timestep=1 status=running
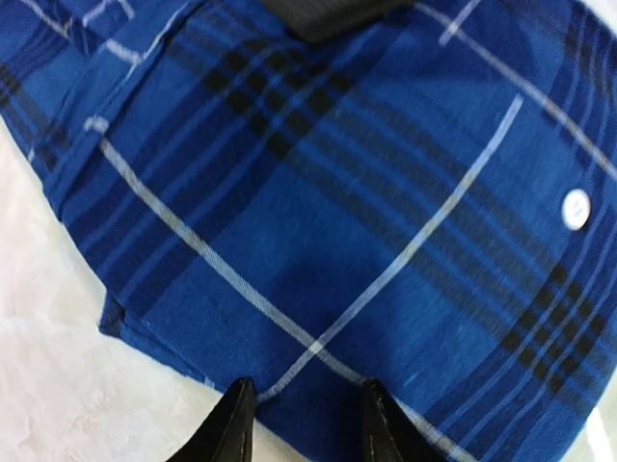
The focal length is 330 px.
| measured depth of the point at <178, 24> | 98 mm. |
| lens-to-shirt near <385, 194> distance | 87 mm. |
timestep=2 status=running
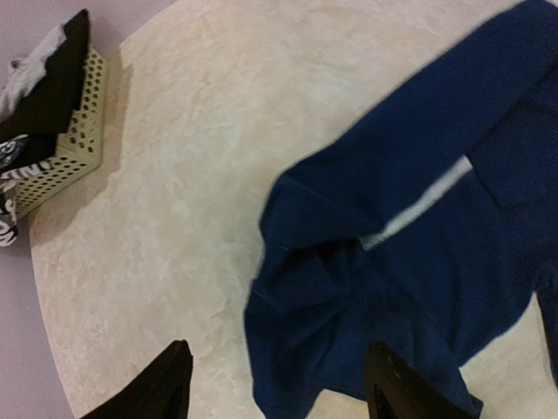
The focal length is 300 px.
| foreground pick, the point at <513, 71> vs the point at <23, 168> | The point at <513, 71>. |
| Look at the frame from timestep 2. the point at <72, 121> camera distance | 291 mm. |
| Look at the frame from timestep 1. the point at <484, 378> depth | 83 mm. |
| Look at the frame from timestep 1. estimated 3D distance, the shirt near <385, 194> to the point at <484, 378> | 64 mm. |
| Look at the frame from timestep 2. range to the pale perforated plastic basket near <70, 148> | 282 mm. |
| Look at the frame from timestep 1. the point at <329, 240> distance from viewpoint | 88 mm. |
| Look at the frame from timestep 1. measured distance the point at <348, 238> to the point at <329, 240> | 5 mm. |
